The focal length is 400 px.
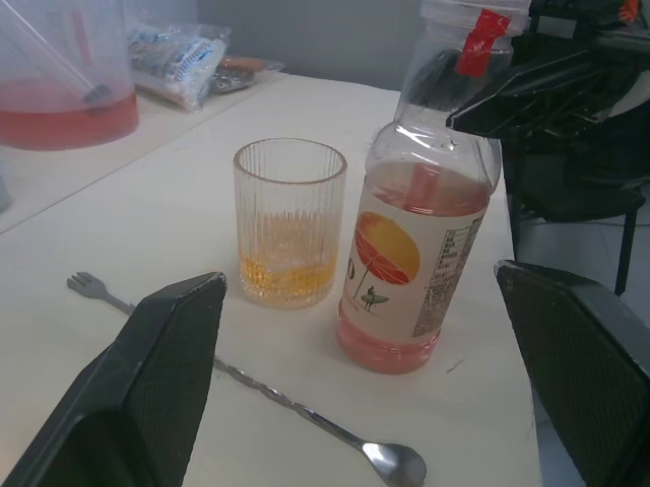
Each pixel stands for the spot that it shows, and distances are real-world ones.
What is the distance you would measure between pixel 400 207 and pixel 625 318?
0.385 ft

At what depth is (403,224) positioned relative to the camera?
18.1 centimetres

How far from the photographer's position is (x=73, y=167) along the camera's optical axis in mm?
400

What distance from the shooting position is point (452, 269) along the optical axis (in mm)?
194

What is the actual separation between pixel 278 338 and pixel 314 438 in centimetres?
6.8

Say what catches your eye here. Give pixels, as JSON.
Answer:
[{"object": "ribbed glass", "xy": [289, 224]}]

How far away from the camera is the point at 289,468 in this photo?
18.3cm

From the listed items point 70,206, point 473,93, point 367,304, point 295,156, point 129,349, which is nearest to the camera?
point 129,349

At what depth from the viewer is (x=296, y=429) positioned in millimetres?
199

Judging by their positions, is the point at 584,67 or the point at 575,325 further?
the point at 584,67

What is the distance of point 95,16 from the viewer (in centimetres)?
40.2

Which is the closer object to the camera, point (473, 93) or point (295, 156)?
point (473, 93)

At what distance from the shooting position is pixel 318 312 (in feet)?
0.885

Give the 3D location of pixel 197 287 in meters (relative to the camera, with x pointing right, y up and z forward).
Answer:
(-0.027, -0.009, 0.084)

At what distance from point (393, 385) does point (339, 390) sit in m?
0.031

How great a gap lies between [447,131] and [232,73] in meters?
0.550

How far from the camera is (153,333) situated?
2.59 inches

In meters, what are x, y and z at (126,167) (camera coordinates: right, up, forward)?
(-0.205, 0.078, 0.411)
